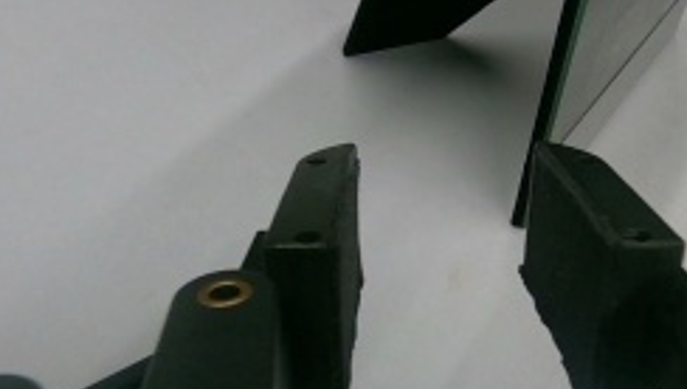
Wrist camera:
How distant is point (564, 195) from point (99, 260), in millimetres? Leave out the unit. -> 132
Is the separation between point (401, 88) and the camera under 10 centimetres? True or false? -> false
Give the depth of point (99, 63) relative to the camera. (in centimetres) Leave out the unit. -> 21.6
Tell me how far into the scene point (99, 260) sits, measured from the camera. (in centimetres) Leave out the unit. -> 17.4
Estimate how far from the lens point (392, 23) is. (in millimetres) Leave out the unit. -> 234
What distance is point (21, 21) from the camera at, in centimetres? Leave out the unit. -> 22.2
